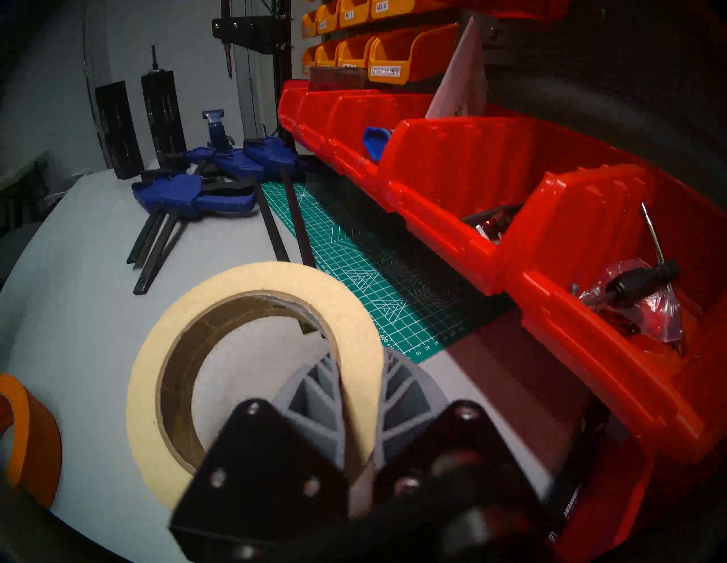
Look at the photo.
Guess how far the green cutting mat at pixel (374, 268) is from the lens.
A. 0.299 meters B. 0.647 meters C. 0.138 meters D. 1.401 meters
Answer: A.
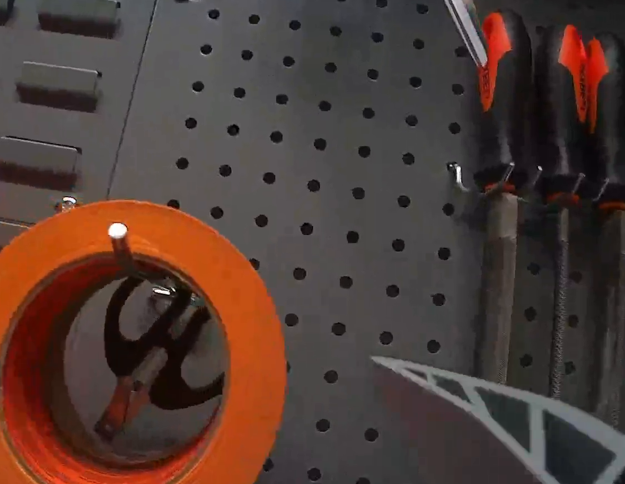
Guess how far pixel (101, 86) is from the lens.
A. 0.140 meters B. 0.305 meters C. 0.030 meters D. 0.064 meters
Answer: B.
